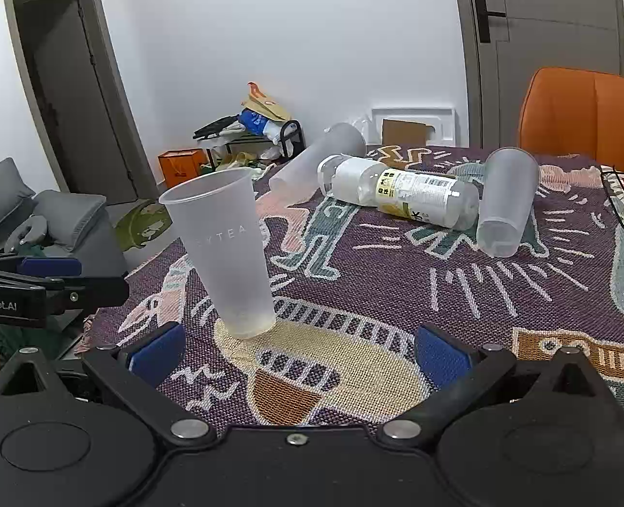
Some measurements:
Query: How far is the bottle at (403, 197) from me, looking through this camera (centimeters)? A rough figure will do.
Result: That's 45cm.
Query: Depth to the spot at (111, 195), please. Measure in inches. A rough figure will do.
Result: Looks like 115in.
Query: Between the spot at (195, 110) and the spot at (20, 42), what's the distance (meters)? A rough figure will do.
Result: Roughly 1.45m.
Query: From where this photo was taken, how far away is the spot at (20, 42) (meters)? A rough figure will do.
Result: Looks like 1.48m.
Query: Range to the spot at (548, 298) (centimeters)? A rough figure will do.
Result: About 30cm.
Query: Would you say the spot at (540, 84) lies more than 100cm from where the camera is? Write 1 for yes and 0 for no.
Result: 0
